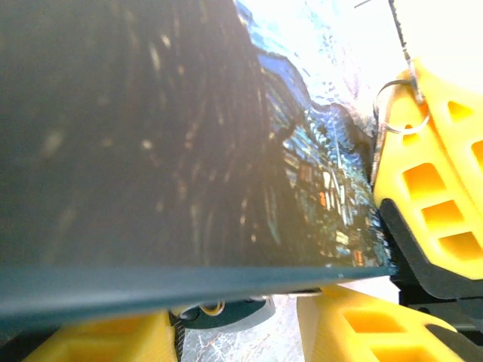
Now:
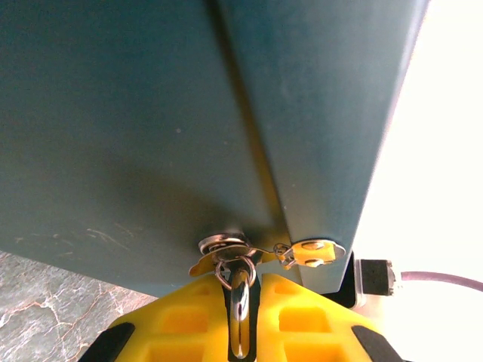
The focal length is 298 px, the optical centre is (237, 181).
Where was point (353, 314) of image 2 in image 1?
on the gripper
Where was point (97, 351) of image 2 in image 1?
on the gripper
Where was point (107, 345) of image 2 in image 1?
on the gripper
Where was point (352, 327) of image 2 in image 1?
on the gripper
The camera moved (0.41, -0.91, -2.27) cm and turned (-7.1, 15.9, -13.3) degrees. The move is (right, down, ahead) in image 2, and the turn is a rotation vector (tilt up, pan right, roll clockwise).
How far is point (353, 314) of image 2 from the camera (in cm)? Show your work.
Match in image 1: it moves with the camera, so can't triangulate
Depth by eye: about 6.7 cm
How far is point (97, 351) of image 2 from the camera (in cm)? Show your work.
Match in image 1: it moves with the camera, so can't triangulate
Depth by eye: about 5.4 cm
